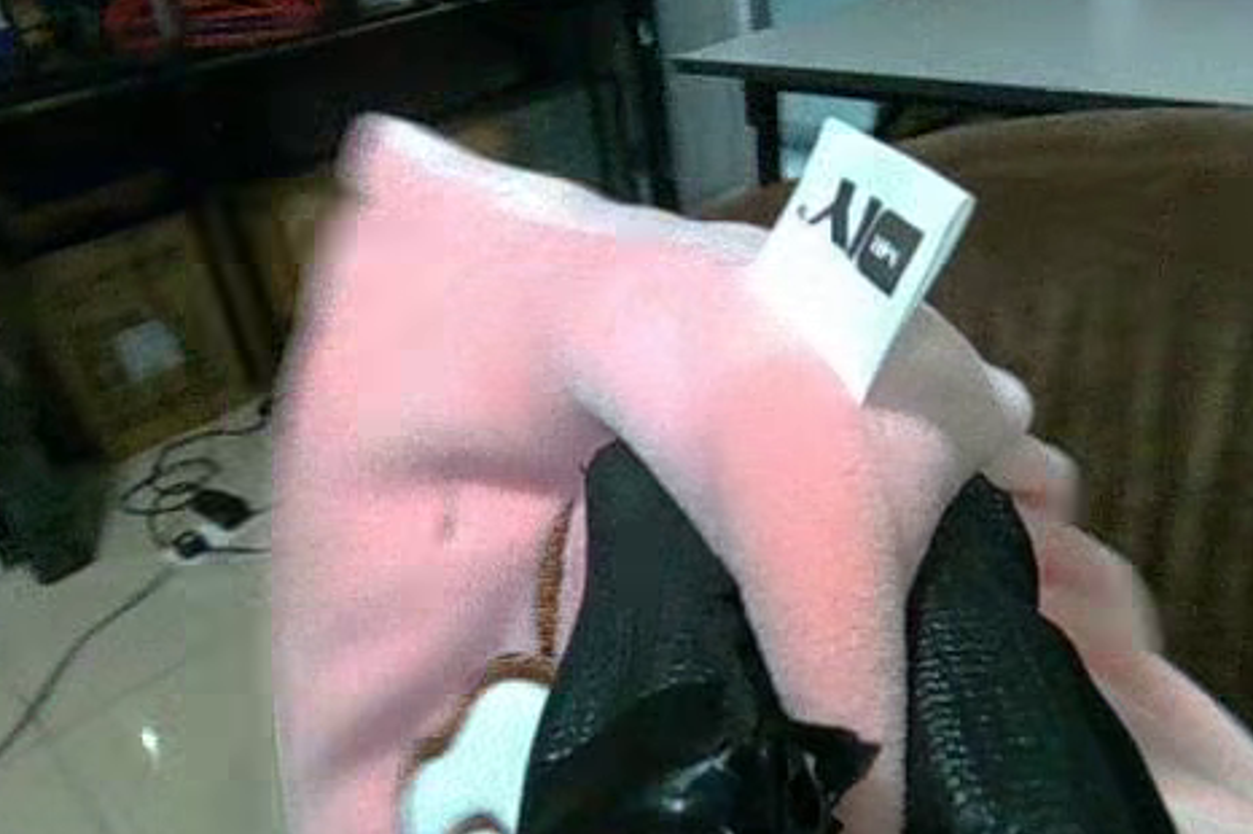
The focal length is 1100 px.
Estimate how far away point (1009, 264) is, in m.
0.683
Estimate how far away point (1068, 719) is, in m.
0.060
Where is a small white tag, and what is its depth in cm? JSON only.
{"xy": [867, 243], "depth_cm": 7.1}
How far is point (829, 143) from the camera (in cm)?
7.8
